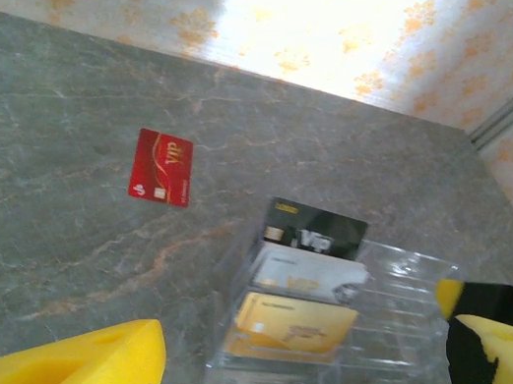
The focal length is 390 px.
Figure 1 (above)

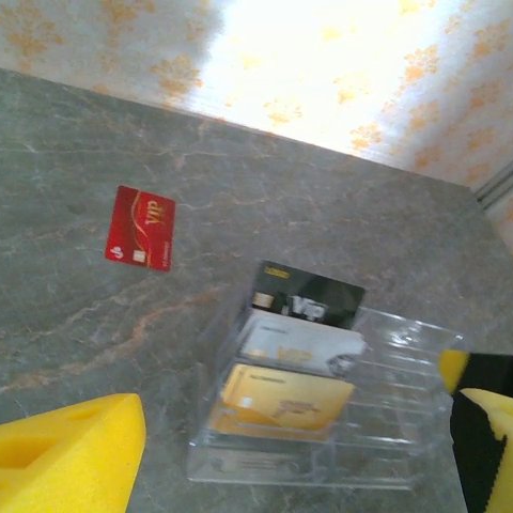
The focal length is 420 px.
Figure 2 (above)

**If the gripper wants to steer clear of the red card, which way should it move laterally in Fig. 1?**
Right

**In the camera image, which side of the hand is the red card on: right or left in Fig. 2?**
Left

